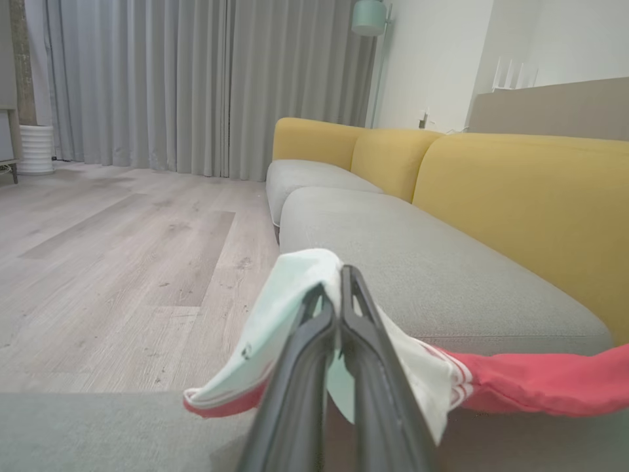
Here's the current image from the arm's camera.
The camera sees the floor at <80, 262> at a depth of one hundred twenty-five centimetres.
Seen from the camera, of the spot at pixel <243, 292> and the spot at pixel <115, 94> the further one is the spot at pixel <115, 94>.
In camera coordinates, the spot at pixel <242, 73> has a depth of three hundred twenty centimetres.
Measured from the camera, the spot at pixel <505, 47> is one hundred fifty-six centimetres away.
